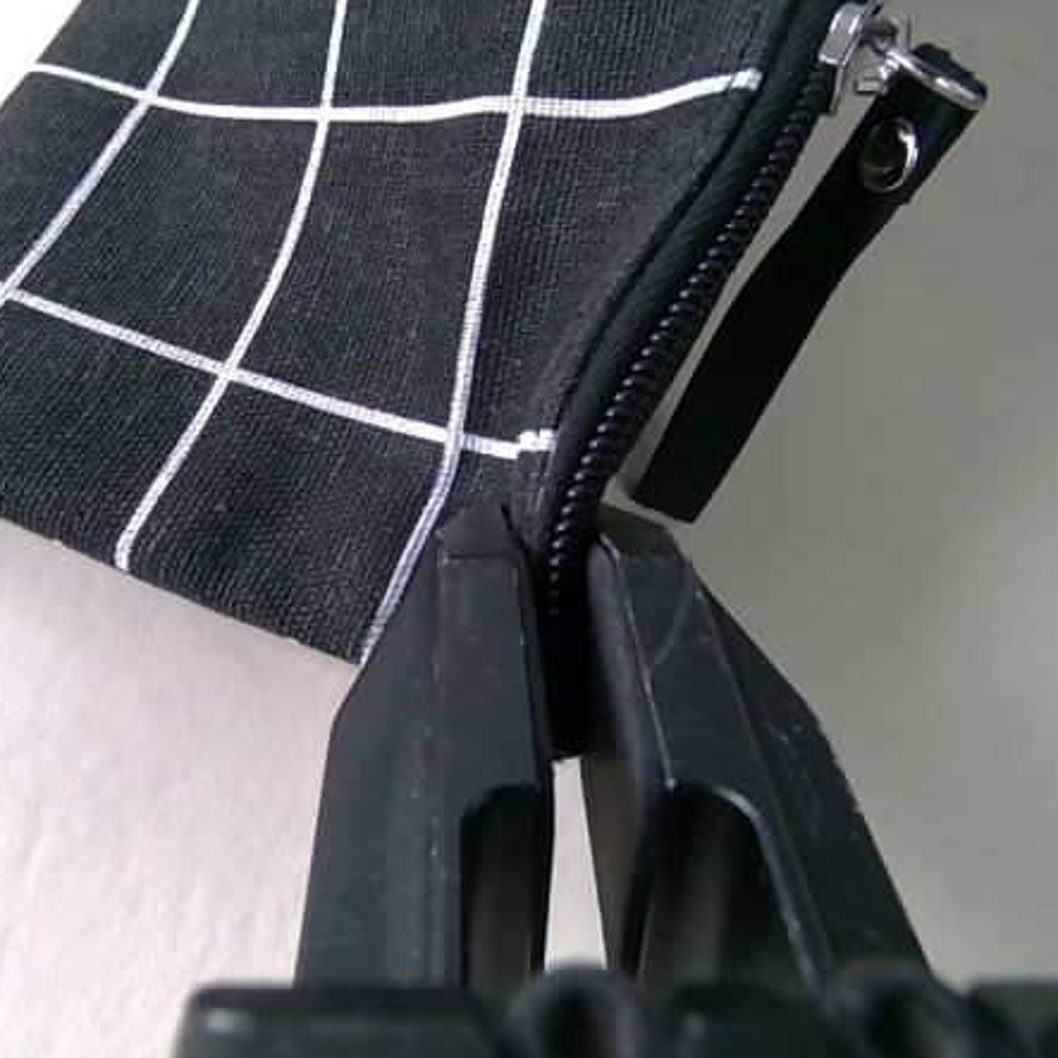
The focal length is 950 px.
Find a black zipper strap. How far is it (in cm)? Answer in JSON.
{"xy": [911, 122], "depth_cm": 9.2}
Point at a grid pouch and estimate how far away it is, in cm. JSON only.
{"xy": [328, 254], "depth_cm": 14.0}
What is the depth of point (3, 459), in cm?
13.4
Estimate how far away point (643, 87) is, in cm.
11.3
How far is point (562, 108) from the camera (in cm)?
12.2
